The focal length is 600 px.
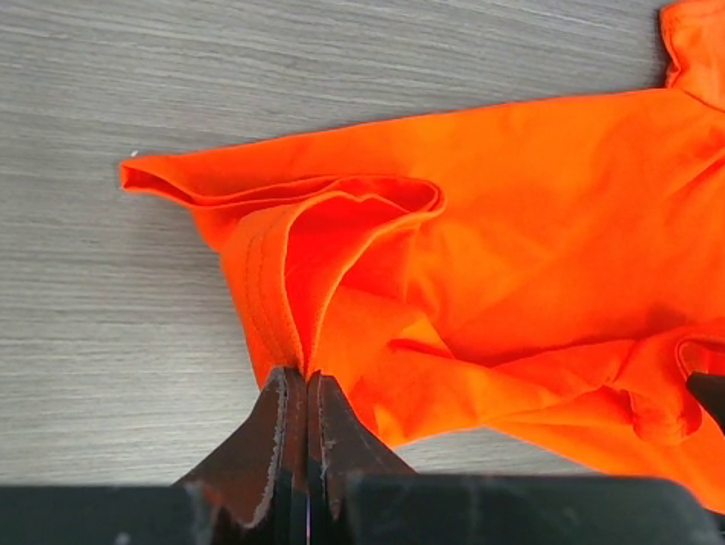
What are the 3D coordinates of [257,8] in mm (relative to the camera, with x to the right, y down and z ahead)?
(-55, -137, 316)

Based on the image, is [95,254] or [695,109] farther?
[695,109]

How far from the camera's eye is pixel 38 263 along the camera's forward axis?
283 mm

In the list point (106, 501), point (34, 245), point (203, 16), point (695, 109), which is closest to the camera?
point (106, 501)

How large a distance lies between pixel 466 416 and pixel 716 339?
186 millimetres

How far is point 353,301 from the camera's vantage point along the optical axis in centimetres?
31.7

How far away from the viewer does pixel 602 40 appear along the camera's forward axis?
0.41 meters

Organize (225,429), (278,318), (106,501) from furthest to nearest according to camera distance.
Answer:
(225,429)
(278,318)
(106,501)

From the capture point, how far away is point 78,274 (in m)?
0.29

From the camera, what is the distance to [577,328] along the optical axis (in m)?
0.42

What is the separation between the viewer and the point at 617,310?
429 millimetres

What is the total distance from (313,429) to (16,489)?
68mm

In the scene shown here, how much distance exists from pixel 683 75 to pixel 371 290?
0.868 ft

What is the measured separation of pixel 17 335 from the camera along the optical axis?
0.28 metres

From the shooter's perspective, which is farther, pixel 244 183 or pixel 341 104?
pixel 341 104

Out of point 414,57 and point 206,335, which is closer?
point 206,335

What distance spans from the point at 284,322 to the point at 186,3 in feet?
0.73

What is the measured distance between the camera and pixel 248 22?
0.31 metres

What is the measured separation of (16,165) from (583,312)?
1.162 ft

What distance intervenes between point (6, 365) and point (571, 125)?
354 mm

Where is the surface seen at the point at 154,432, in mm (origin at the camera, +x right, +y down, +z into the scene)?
(-112, 87, 312)

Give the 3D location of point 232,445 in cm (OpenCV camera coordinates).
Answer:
(-2.0, 2.7, 9.0)

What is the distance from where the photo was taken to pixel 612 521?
0.108 ft
